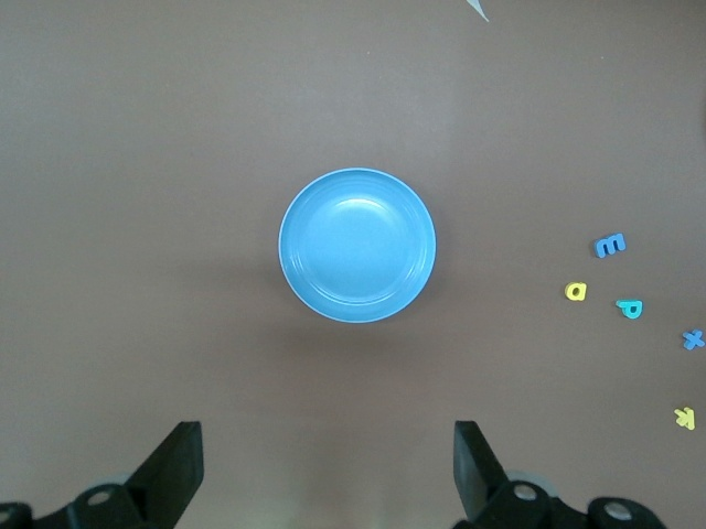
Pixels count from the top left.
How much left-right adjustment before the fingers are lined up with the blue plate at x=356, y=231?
Right: 10 millimetres.
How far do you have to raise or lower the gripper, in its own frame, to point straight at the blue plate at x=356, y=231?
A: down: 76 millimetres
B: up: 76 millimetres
B: up: 76 millimetres
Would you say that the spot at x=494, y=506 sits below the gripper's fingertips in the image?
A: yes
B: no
A: yes
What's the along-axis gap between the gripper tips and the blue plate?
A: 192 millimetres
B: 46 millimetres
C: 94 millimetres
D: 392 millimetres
D: 392 millimetres
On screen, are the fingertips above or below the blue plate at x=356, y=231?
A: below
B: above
A: below
